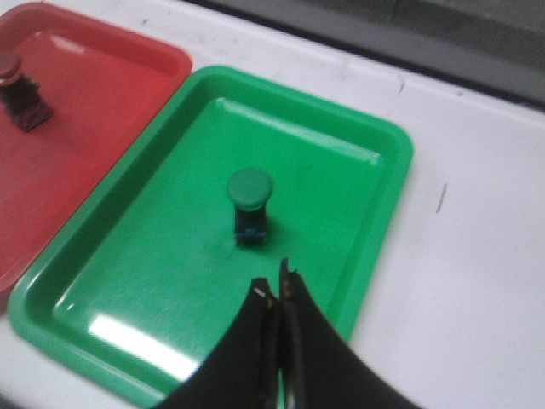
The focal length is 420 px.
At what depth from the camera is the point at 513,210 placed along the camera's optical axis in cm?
42.6

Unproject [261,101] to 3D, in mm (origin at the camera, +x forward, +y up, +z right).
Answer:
(478, 106, -10)

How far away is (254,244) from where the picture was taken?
39.3 cm

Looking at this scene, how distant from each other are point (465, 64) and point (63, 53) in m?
0.489

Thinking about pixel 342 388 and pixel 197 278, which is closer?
pixel 342 388

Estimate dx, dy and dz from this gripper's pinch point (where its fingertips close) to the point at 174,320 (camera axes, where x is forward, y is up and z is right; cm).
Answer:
(23.5, -7.3, -8.3)

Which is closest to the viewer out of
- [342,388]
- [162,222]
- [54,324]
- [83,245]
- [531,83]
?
[342,388]

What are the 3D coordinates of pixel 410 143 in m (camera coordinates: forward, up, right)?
(0.430, 0.052, 0.144)

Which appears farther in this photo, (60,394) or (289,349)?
(60,394)

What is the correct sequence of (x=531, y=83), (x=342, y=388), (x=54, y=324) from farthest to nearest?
(x=531, y=83) > (x=54, y=324) > (x=342, y=388)

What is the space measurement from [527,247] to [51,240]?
17.06 inches

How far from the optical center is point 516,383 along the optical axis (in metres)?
0.335

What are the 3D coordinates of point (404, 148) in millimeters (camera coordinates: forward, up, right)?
(427, 47, 137)

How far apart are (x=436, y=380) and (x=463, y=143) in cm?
26.0

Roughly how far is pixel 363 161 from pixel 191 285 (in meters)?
0.221

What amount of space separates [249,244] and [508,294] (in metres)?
0.236

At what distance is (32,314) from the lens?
0.330 meters

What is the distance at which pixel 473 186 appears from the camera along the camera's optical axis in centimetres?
44.1

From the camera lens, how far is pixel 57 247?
1.162 ft

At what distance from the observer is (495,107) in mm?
502

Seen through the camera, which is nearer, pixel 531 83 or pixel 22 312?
pixel 22 312

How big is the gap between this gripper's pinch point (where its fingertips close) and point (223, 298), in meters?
0.258

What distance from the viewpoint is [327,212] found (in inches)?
16.32

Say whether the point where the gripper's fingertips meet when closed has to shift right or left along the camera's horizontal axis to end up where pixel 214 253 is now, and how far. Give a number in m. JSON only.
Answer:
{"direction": "left", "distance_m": 0.054}

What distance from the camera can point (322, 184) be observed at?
0.433 meters

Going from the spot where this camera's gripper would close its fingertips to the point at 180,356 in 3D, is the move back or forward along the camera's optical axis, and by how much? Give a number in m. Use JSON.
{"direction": "forward", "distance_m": 0.220}
